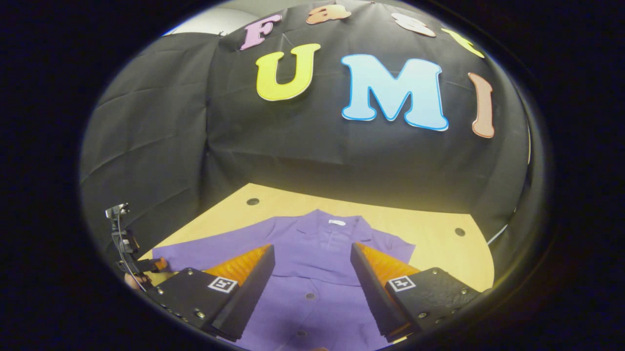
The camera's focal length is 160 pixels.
**Question:** Distance of the purple shirt located at (x=312, y=292) from camera < 6 inches? (yes/no)
**Answer:** No.

**Question:** What's the depth to the black cloth wall located at (x=317, y=156)?
**Answer:** 22.8 inches.

**Question:** Quick one: the spot at pixel (x=245, y=265) or the spot at pixel (x=253, y=130), which is farther out from the camera?
**Answer:** The spot at pixel (x=253, y=130).

**Question:** dist the black cloth wall located at (x=317, y=156) to the purple shirt located at (x=312, y=292)?
**Answer:** 19.5 inches.

